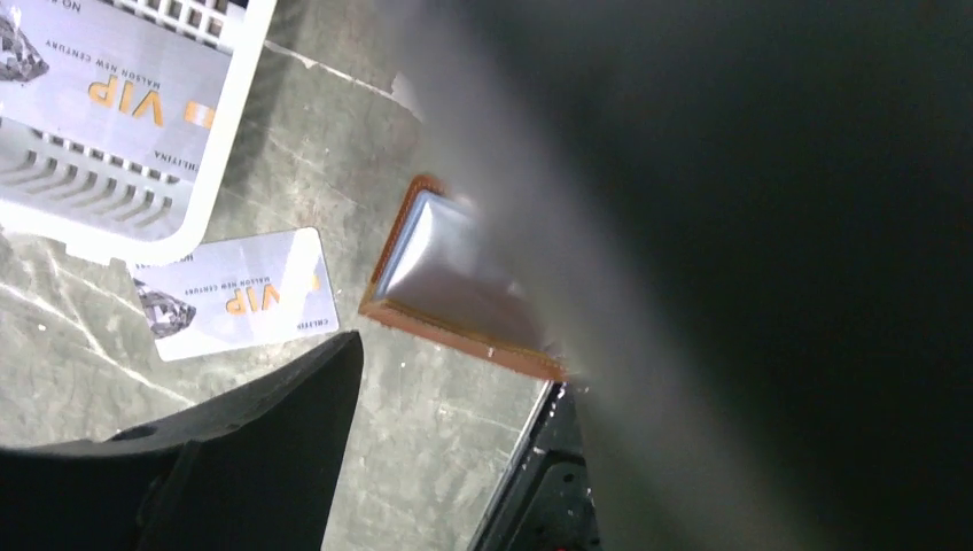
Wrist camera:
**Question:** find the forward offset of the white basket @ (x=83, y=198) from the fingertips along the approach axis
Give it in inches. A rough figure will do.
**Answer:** 3

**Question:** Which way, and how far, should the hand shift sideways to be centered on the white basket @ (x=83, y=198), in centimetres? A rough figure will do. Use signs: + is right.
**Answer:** -16

